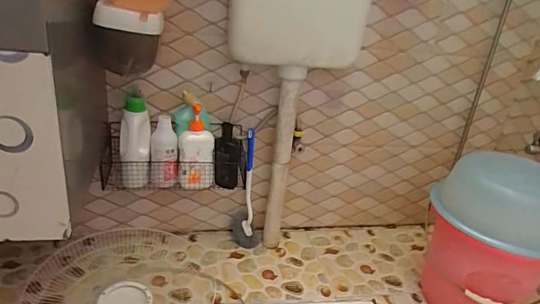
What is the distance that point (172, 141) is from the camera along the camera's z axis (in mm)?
1014

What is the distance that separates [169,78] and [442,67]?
76.9 centimetres

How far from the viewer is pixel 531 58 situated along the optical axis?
1227 mm

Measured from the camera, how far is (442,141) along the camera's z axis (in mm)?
1290

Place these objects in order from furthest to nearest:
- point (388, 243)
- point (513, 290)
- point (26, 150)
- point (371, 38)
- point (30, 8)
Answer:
point (388, 243) > point (371, 38) > point (513, 290) > point (26, 150) > point (30, 8)

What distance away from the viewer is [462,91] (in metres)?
1.22

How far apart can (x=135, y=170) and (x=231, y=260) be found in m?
0.39

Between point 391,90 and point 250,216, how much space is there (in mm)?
565

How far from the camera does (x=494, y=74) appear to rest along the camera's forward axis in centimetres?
120.3

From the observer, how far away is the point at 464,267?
0.96 meters

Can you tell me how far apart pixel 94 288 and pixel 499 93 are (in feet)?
4.17

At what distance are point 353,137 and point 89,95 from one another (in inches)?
29.26

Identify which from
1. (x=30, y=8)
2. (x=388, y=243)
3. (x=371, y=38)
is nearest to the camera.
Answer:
(x=30, y=8)

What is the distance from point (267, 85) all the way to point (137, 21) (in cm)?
42.1

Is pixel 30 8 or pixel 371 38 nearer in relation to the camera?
pixel 30 8

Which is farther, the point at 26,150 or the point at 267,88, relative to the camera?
the point at 267,88

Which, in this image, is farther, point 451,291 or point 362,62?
point 362,62

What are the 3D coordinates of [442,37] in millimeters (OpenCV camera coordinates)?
(490, -324, 1159)

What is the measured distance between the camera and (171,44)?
3.421 ft

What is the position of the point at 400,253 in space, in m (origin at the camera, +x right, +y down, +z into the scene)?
(0.414, 0.320, 1.289)

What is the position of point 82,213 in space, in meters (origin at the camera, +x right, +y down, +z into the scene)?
(-0.545, 0.179, 1.185)

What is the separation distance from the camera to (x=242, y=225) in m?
1.26

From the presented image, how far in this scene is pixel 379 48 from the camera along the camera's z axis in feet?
3.67
